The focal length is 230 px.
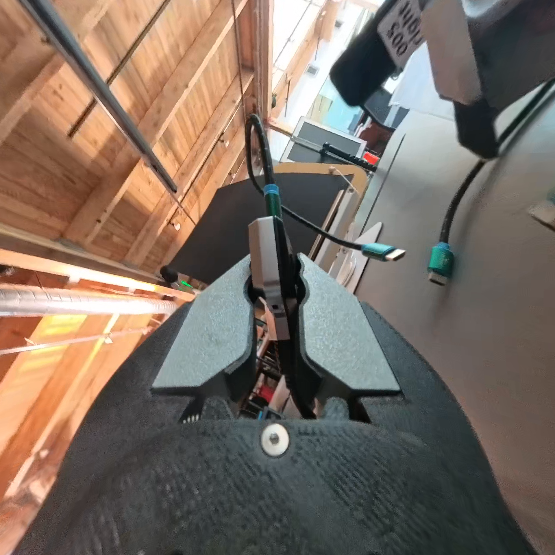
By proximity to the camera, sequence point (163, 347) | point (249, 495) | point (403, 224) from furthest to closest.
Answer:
point (403, 224) → point (163, 347) → point (249, 495)

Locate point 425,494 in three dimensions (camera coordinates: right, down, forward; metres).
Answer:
(0.027, 0.040, 0.043)

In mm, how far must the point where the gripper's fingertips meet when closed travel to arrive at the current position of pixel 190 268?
452

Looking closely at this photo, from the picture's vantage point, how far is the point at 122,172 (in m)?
2.98

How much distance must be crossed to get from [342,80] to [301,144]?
849 mm

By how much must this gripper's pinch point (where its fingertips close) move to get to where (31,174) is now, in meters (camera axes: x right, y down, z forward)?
(-2.359, -0.972, 2.084)

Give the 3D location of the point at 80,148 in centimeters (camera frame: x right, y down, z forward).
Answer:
(-214.8, -141.3, 254.3)

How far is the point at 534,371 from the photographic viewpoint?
11.7 cm

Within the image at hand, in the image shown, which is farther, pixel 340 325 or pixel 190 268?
pixel 190 268

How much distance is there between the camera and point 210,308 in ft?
0.30

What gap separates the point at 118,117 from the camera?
7.633 feet

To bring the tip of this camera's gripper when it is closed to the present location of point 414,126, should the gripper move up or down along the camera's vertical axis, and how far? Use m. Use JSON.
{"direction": "up", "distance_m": 0.356}

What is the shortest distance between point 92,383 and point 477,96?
650.5cm

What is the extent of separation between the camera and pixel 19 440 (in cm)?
352.6

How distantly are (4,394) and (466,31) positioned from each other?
4.99 meters

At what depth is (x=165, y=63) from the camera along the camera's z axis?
3064 mm

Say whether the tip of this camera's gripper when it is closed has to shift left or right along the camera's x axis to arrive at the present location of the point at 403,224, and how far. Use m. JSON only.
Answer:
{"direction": "right", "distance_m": 0.195}

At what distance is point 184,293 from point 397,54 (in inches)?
195.31

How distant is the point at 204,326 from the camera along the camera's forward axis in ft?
0.27

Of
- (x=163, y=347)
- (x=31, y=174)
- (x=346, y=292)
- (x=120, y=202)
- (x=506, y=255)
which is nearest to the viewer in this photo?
(x=163, y=347)

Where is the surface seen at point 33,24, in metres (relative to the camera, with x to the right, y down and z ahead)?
(-1.889, -1.962, 1.804)

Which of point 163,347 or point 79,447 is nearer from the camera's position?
point 79,447

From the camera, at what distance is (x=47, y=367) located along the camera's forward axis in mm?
3551

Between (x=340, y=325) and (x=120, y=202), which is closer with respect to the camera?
(x=340, y=325)

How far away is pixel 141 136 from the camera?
104.83 inches

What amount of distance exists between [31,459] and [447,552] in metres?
5.78

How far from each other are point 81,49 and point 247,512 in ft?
9.53
